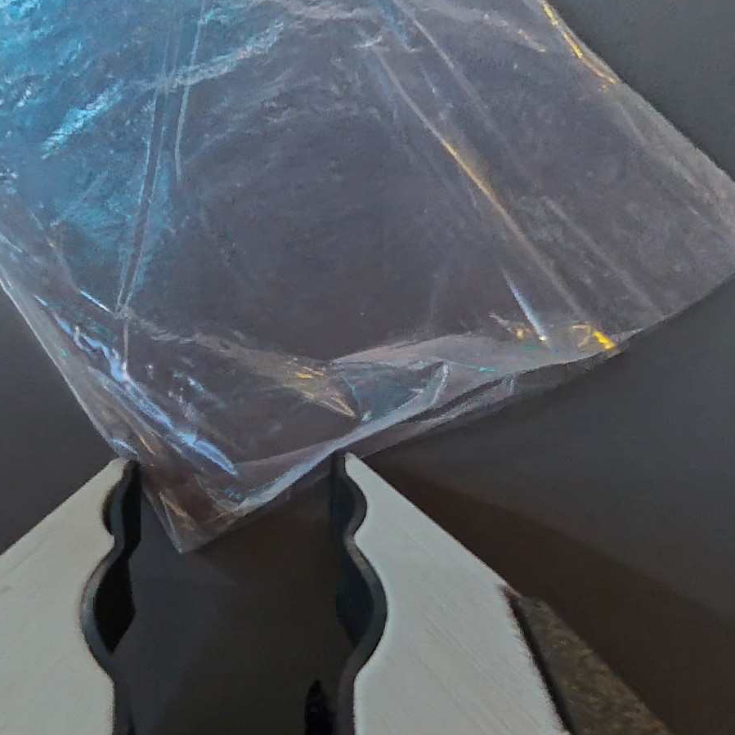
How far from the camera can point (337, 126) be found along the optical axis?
0.199m

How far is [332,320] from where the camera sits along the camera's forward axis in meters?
0.172

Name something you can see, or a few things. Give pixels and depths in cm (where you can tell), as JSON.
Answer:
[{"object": "clear plastic bag", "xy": [266, 152]}, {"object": "dark grey table", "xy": [733, 508], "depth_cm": 16.4}]

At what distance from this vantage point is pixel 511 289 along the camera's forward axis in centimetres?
18.3

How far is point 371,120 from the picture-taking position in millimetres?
201

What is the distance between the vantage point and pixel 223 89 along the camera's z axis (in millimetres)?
200

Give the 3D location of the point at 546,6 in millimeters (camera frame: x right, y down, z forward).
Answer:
(44, -94, 227)

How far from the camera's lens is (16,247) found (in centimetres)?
16.9

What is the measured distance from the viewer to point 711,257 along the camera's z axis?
194 millimetres

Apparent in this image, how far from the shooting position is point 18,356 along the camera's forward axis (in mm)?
155
